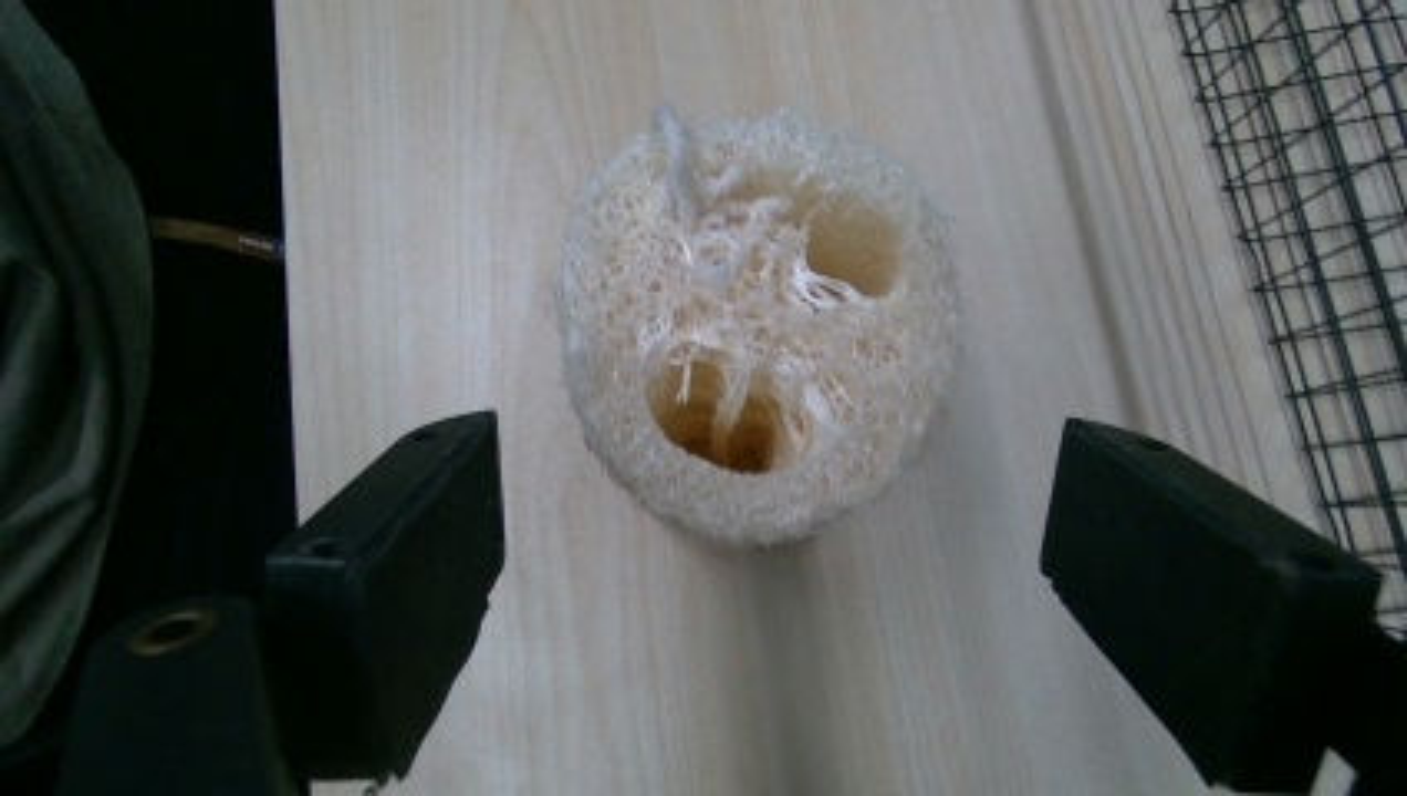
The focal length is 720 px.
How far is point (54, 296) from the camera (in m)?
0.242
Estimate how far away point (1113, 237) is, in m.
0.183
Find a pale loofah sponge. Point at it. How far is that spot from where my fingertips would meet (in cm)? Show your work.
Where the fingertips would meet: pixel (759, 439), depth ≈ 11.2 cm
Pale loofah sponge: pixel (758, 300), depth ≈ 10.2 cm
Forward = object depth - fingertip depth = 10.2 - 11.2 = -1.0 cm
Right of the fingertips ≈ -0.1 cm
Down from the fingertips ≈ -2.0 cm
Distance = √(forward² + right² + down²) = √((-1.0)² + (-0.1)² + (-2.0)²) = 2.2 cm
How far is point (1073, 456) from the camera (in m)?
0.090
